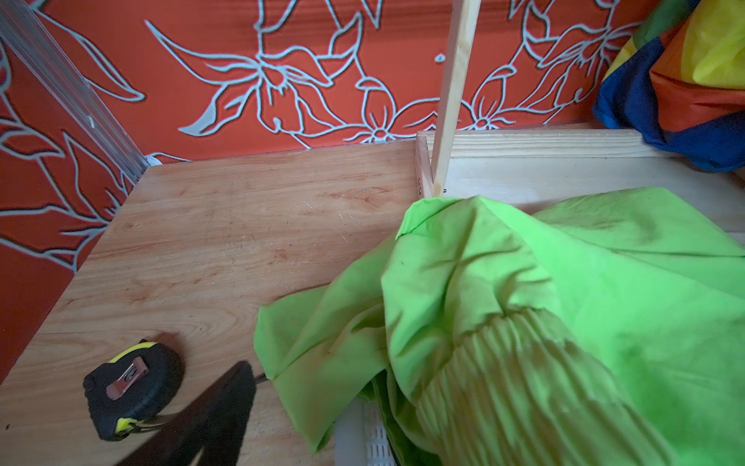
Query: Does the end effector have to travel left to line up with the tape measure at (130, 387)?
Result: yep
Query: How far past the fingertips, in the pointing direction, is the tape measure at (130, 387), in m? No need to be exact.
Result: approx. 0.09 m
